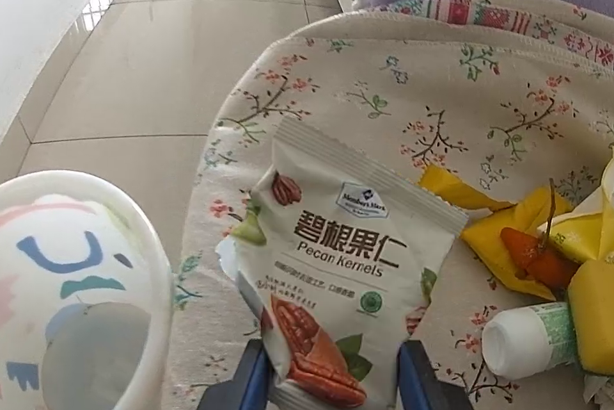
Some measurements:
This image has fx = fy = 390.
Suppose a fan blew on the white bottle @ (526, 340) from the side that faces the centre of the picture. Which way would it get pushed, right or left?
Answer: right
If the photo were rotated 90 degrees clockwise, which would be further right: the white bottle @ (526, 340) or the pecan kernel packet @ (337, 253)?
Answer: the pecan kernel packet
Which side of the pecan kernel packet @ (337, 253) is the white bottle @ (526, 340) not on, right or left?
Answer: left
